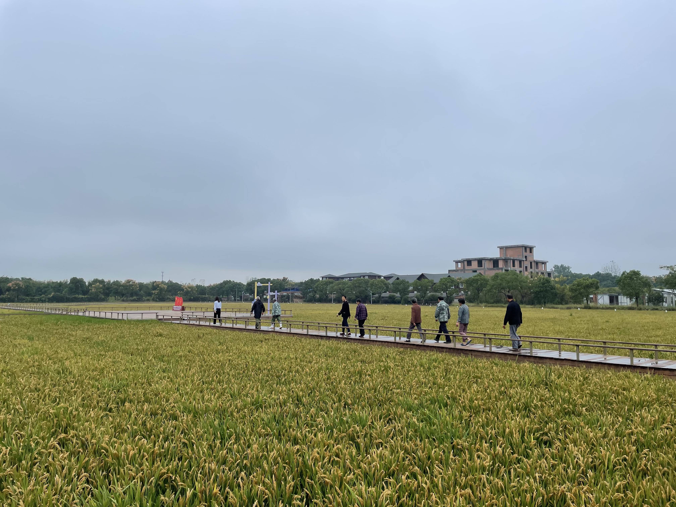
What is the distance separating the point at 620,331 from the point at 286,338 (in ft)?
66.9

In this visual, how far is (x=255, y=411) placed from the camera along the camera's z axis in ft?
24.9

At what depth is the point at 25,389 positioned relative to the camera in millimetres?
9109

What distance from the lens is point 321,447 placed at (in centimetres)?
568

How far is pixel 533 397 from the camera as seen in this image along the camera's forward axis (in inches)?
323

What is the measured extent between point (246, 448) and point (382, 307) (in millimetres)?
72232

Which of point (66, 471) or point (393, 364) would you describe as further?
point (393, 364)

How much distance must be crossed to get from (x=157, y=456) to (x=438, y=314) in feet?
41.9

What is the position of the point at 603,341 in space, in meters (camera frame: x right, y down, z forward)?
(7.69, 2.55, 12.41)

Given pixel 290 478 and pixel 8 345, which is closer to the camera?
pixel 290 478

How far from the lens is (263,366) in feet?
39.8

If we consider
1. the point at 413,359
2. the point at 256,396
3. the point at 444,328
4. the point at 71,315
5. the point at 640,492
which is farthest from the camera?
the point at 71,315

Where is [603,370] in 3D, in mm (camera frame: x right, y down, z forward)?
(7070, 3105, 11422)

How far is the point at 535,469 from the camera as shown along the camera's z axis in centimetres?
508

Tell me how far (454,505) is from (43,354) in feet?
50.5

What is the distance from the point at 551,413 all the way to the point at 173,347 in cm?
1373

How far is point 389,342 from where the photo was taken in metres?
17.7

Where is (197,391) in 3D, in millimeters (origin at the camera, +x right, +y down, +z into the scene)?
(-2939, 2886, 8977)

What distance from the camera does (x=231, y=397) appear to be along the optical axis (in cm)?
855

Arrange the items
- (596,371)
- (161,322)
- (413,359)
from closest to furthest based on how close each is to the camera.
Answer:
(596,371) < (413,359) < (161,322)

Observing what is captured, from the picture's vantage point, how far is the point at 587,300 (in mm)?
74062

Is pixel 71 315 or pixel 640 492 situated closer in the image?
pixel 640 492

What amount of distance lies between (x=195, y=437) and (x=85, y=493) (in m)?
1.58
